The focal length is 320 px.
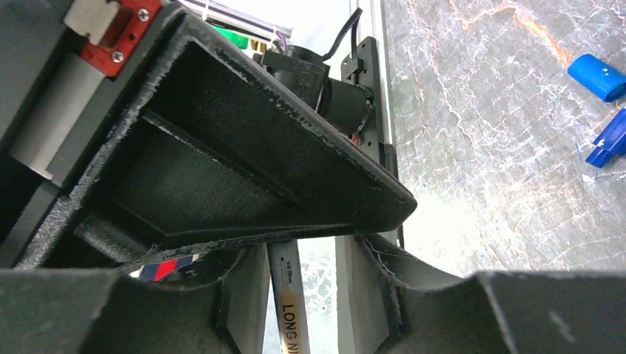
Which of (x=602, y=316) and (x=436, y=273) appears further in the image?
(x=436, y=273)

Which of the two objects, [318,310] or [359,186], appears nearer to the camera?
[359,186]

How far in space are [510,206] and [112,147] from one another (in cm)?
25.3

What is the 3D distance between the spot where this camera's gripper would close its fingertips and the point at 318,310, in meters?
0.335

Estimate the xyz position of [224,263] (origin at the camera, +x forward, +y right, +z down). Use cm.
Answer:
(8.3, -2.3, 2.2)

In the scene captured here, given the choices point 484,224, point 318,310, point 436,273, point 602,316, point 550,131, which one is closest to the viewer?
point 602,316

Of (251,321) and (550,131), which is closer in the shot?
(251,321)

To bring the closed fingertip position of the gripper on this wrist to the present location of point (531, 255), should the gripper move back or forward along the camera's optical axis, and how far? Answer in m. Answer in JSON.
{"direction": "forward", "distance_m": 0.068}

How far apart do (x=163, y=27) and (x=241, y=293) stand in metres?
0.063

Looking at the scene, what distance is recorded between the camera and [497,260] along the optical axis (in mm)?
237

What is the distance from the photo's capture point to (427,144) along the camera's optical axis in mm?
314

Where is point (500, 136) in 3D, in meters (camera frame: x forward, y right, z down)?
(0.249, 0.149, -0.033)

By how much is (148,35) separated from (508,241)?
0.839 feet

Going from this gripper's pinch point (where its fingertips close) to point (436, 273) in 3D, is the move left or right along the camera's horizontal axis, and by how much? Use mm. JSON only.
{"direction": "right", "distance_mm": 31}

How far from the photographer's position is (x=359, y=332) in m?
0.095

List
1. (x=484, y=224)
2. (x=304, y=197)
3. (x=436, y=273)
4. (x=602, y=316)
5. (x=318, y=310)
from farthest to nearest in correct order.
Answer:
1. (x=318, y=310)
2. (x=484, y=224)
3. (x=304, y=197)
4. (x=436, y=273)
5. (x=602, y=316)

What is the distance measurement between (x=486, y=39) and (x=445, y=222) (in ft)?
0.530

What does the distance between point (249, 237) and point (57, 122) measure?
0.055 m

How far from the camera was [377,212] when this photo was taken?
0.100 metres

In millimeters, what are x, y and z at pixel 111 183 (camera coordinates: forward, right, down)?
(83, -52, 1)

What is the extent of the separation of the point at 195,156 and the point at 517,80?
255mm

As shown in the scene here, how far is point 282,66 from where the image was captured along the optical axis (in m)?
0.312

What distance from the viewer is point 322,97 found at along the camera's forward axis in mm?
350

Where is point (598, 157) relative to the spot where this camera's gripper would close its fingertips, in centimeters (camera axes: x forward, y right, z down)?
(3.6, 17.0, -2.9)

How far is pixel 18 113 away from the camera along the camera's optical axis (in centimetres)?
6.5

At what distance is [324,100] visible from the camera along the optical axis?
0.353 m

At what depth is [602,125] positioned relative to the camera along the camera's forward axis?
19.3cm
